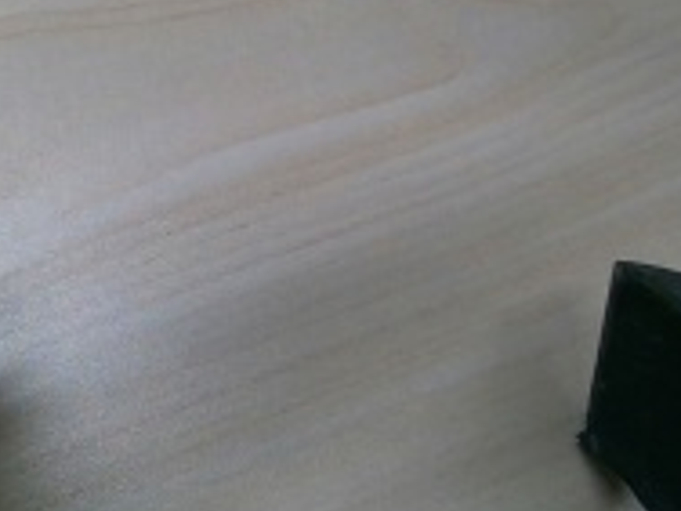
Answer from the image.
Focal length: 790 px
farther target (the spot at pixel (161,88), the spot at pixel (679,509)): spot at pixel (161,88)
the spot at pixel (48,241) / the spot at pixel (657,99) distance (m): 0.10
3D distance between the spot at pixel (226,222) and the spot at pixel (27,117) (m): 0.04
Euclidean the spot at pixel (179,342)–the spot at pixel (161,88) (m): 0.04
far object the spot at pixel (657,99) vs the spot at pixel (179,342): spot at pixel (657,99)
